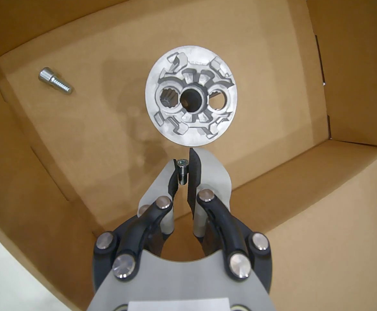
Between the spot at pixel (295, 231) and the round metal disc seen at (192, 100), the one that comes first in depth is the round metal disc seen at (192, 100).
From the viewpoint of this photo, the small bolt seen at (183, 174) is 12 cm away.
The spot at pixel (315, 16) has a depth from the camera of 14 cm.
